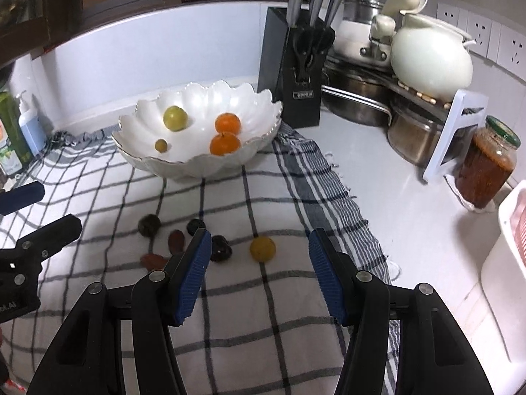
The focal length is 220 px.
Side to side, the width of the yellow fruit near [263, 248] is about 3 centimeters.
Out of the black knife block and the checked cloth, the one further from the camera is the black knife block.
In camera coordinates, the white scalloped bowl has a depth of 40 centimeters.
